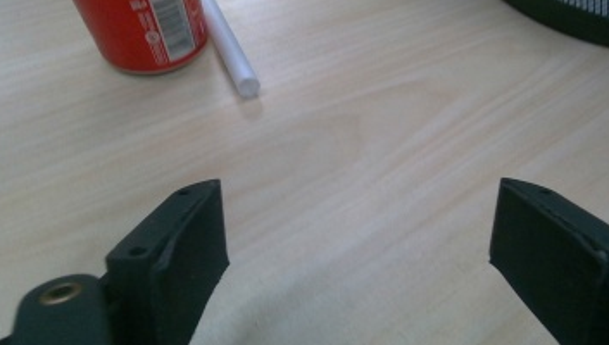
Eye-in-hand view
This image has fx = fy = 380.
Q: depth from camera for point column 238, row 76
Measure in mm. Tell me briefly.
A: Maybe 186 mm.
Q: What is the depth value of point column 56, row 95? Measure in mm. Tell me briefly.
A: Approximately 191 mm.
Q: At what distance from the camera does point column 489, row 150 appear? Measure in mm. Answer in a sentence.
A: It's 176 mm away.
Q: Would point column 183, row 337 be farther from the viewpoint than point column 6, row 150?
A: no
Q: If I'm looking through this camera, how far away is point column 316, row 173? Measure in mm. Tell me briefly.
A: Approximately 167 mm.
